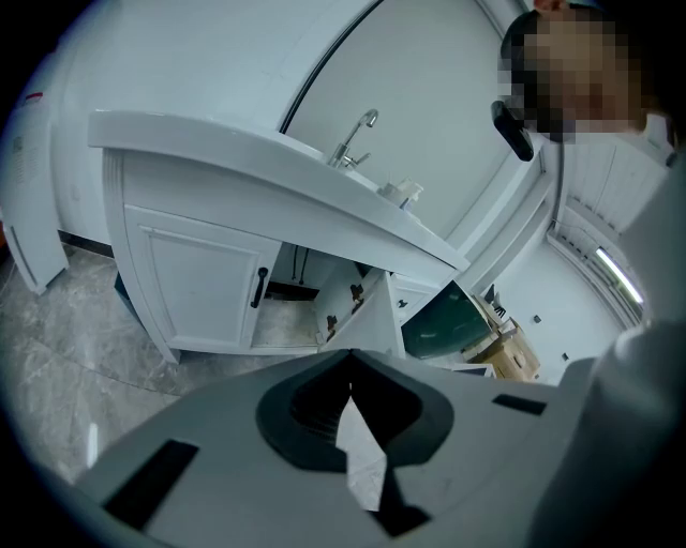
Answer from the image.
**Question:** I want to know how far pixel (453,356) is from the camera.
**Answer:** Approximately 1.508 m.

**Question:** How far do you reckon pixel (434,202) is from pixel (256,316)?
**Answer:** Approximately 1.295 m.

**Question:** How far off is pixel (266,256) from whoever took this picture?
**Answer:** Approximately 0.277 m.

